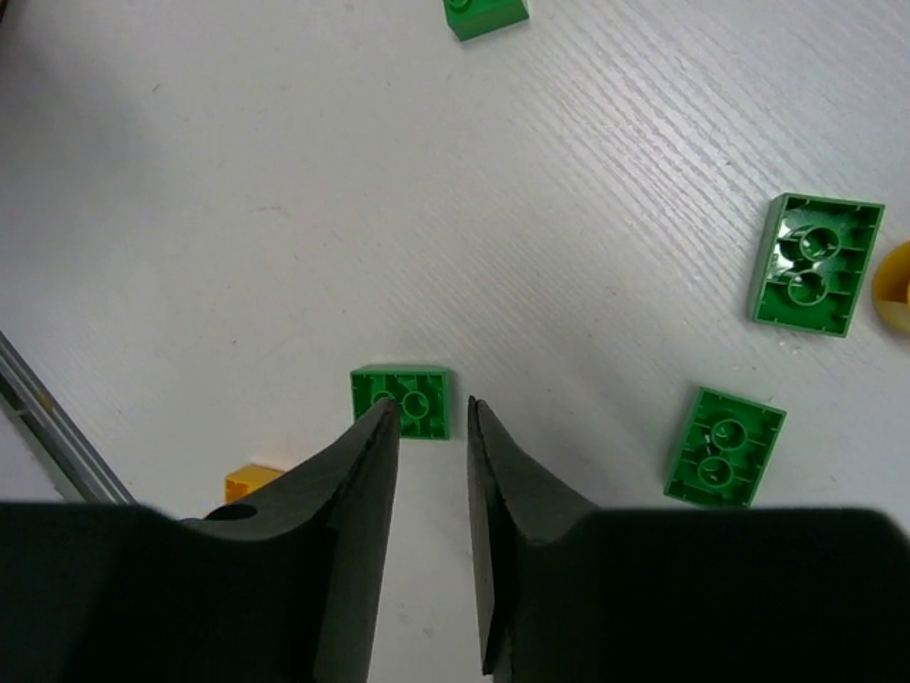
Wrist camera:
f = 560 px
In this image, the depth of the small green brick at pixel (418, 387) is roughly 10.2 inches.
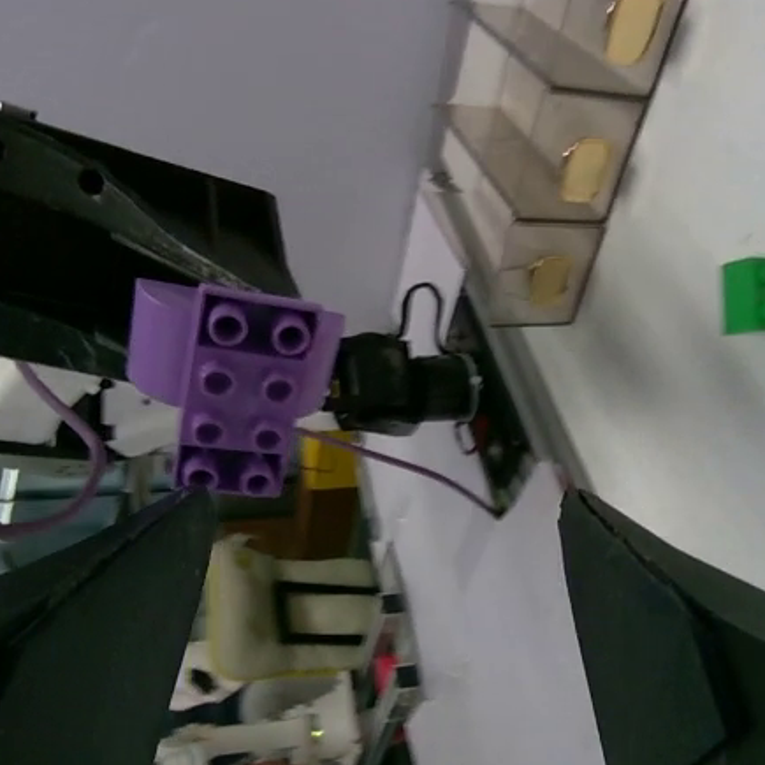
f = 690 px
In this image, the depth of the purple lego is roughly 7.1 inches.
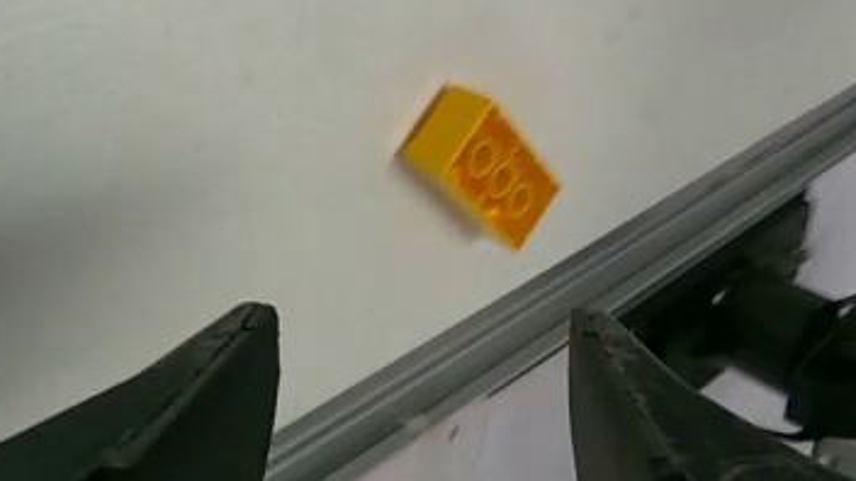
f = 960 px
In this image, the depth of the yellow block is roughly 12.8 inches.
